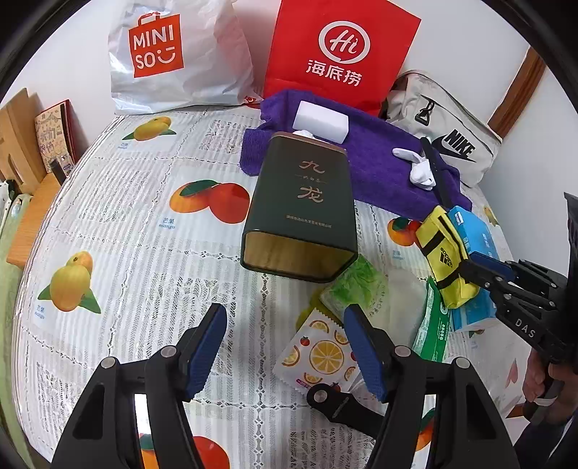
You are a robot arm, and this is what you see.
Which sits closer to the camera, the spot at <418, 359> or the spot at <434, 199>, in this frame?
The spot at <418, 359>.
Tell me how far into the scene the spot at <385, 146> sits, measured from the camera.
Roughly 34.7 centimetres.
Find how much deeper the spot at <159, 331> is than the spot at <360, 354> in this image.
Roughly 5.8 centimetres.
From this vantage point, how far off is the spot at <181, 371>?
Roughly 6.5 centimetres.
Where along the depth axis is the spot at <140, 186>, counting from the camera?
Roughly 20.3 centimetres.
